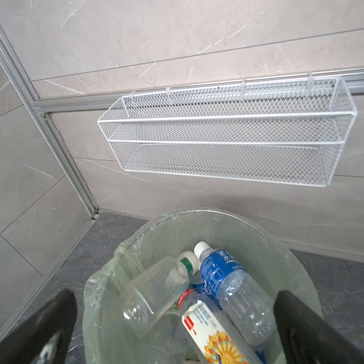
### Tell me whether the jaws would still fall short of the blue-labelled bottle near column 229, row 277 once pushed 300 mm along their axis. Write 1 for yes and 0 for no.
0

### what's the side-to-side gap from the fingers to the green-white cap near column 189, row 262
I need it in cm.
right: 2.8 cm

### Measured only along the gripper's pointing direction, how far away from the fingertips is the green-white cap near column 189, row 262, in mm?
approx. 208 mm

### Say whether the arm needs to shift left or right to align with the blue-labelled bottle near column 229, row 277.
right

